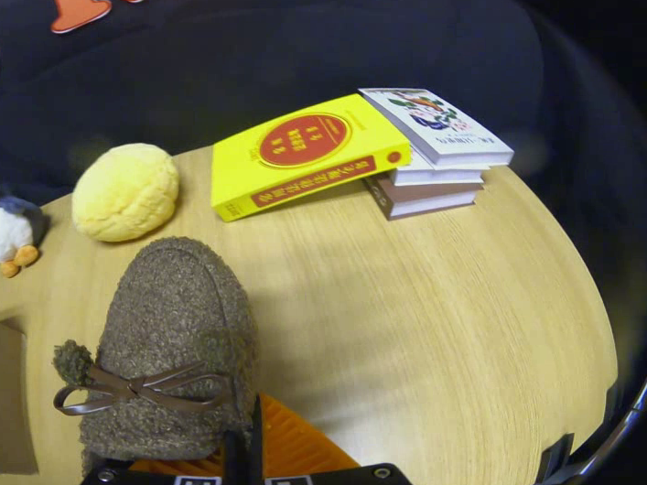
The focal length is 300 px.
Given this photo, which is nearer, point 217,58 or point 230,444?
point 230,444

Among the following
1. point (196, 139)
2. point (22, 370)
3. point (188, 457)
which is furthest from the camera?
point (196, 139)

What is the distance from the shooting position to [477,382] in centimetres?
25.6

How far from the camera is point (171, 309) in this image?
0.375ft

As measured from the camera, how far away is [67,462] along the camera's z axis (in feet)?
0.502

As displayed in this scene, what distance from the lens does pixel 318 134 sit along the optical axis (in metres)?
0.403

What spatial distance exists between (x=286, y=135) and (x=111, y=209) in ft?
0.901

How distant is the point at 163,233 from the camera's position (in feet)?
1.259

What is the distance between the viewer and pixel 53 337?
0.263 metres

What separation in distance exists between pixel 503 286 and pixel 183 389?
36.5 centimetres

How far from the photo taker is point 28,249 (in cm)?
33.3

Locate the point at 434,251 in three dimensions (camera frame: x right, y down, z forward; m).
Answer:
(0.139, 0.009, 0.359)

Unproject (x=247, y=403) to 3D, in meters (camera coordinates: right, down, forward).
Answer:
(-0.027, 0.074, 0.102)

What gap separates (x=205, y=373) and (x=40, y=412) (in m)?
0.363

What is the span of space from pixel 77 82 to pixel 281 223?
517mm

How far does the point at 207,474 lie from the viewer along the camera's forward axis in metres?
0.061

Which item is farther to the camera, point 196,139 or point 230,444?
point 196,139

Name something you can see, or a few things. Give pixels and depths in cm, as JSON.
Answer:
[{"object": "bench", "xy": [429, 319], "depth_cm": 30.2}]
